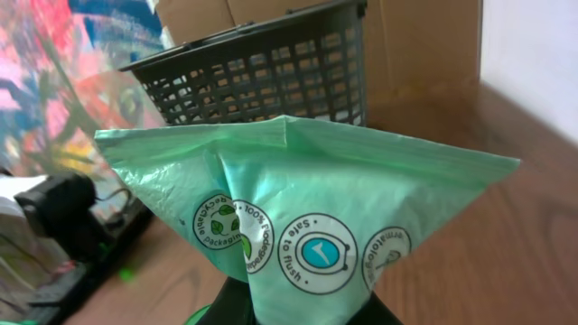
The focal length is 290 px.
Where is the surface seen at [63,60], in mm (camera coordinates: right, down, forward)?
(-773, -351, 1007)

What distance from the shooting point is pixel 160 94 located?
51.8 centimetres

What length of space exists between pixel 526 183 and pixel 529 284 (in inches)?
6.86

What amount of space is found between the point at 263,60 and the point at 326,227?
1.360 feet

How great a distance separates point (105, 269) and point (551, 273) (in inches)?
23.44

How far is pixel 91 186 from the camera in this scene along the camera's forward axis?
46.8 cm

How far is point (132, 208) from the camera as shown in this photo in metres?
0.583

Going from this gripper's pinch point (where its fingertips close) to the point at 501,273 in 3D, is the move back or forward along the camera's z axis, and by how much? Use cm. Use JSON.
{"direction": "forward", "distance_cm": 20.3}

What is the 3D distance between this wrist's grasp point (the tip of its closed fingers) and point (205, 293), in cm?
33.5

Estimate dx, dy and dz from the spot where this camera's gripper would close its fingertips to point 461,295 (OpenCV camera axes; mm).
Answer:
(174, 99, 194)

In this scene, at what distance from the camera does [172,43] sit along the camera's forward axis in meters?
0.855

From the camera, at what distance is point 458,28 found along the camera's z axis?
2.336 feet

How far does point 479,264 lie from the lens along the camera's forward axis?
0.312 m

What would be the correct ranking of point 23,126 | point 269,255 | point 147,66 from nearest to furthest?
point 269,255
point 147,66
point 23,126

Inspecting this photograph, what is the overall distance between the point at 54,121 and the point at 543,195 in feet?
4.865

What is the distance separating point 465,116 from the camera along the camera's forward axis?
610 millimetres

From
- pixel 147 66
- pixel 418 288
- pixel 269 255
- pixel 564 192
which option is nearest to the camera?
pixel 269 255

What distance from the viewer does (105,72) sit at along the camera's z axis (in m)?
1.003

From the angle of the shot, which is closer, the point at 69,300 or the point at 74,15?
the point at 69,300

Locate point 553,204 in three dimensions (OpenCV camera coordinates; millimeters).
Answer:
(325, 53, 354)

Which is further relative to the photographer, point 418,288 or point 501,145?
point 501,145

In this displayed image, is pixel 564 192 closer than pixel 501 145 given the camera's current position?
Yes

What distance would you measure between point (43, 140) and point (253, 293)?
152.5cm

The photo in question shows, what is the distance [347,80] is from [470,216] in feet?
0.814

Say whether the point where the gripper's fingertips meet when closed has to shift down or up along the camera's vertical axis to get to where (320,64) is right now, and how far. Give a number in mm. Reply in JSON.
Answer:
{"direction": "up", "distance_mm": 175}

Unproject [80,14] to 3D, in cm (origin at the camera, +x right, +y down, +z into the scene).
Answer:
(-64.9, -46.2, 91.5)

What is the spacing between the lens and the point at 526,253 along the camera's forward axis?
30.9cm
